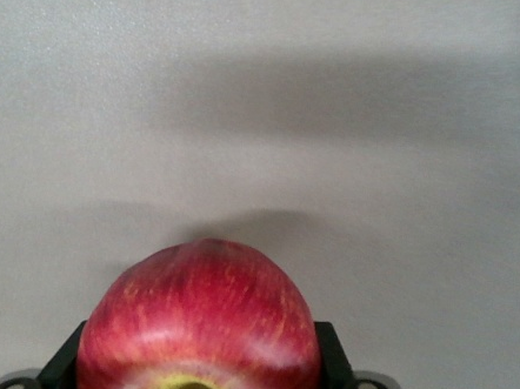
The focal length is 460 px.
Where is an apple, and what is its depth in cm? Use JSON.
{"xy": [198, 359], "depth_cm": 11.2}
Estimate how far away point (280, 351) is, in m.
0.115
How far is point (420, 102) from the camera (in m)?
0.174
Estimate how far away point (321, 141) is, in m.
0.180
